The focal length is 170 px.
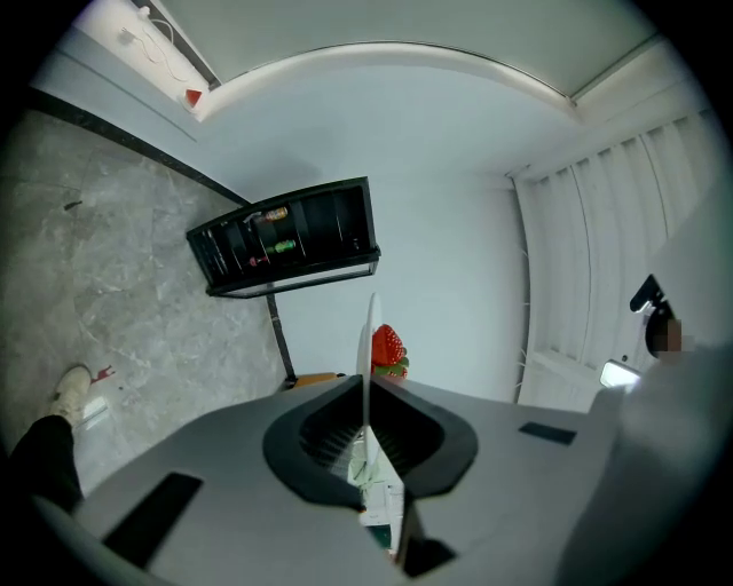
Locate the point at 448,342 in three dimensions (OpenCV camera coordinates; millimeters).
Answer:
(780, 484, 1545)

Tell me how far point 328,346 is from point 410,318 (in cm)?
80.4

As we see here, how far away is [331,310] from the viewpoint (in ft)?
5.01

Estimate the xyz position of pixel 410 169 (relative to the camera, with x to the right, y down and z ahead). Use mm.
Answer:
(374, -1069, 1292)

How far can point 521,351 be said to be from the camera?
1.57 metres

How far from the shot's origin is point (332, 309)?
5.006 ft

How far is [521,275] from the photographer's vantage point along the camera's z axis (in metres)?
1.49

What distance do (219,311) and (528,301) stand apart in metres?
2.84

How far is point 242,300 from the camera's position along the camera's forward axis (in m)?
1.19

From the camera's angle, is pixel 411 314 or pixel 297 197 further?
pixel 411 314

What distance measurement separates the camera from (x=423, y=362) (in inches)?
61.47

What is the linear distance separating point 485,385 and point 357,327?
1.59 meters

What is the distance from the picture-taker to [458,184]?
1410 millimetres

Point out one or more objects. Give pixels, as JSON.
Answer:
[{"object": "strawberry", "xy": [389, 348]}]

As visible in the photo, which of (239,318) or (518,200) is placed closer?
(239,318)

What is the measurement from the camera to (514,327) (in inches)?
60.63

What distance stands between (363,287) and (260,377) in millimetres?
1154
